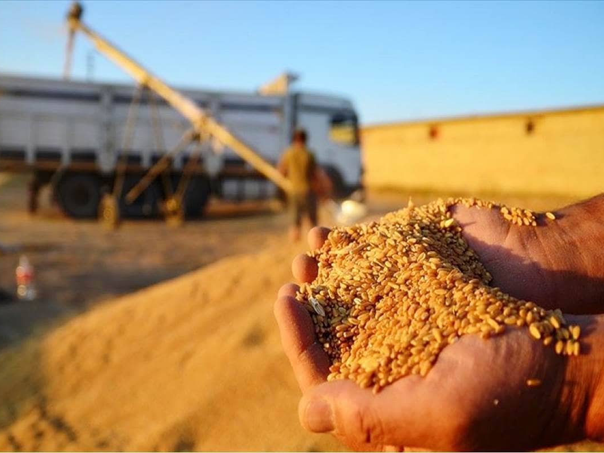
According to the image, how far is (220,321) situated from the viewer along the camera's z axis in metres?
4.81

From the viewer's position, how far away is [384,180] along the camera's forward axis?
2852cm

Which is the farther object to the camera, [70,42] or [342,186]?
[342,186]

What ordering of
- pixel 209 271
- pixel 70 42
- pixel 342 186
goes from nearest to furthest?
pixel 209 271 → pixel 70 42 → pixel 342 186

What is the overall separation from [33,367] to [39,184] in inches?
470

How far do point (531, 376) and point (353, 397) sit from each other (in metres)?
0.47

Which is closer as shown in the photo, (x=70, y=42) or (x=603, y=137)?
(x=70, y=42)

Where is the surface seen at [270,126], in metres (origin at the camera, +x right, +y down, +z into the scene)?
(-0.89, -2.82, 16.35)

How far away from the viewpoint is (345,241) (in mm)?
2452

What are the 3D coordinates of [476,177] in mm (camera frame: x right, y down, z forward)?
(7070, -1985, 23449)

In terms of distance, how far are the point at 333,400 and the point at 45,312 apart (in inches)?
228

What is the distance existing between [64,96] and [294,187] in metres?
8.79

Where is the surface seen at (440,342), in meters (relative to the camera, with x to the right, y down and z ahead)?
(0.40, 0.34, 1.67)

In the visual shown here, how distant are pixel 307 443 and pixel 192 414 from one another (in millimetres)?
896

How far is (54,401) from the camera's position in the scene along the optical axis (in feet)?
13.9

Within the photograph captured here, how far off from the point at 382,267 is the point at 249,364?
1.75 meters

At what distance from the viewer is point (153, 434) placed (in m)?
3.32

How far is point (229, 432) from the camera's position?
3.16 m

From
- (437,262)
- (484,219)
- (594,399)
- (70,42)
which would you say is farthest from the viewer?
(70,42)

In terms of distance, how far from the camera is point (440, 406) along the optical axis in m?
1.46

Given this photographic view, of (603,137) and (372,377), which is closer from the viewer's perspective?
(372,377)

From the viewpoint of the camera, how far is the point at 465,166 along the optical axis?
23873mm

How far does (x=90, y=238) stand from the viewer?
39.4ft
